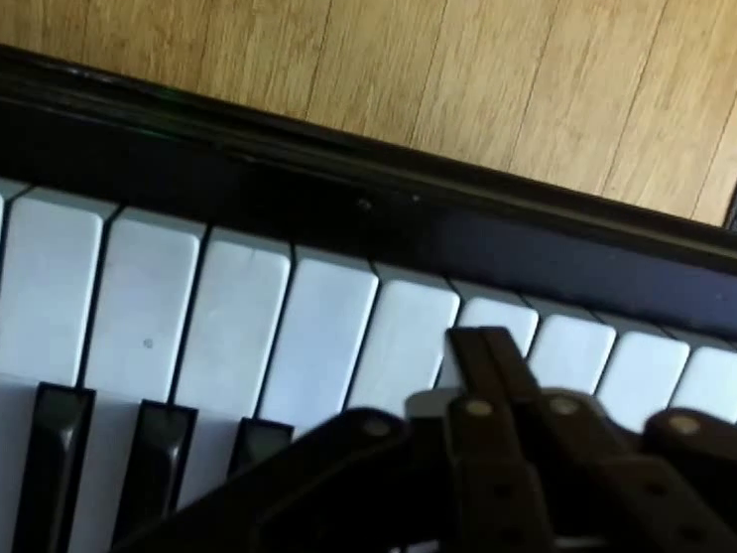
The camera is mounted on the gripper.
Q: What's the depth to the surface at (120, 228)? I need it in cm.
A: Around 17.8 cm.
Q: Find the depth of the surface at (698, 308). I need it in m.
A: Around 0.224 m.
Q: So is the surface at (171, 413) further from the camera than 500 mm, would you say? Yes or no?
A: No.
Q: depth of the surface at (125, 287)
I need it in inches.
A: Around 7.2 in.
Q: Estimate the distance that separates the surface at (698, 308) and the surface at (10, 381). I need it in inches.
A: Around 7.8 in.
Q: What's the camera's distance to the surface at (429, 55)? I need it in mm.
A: Around 879 mm.
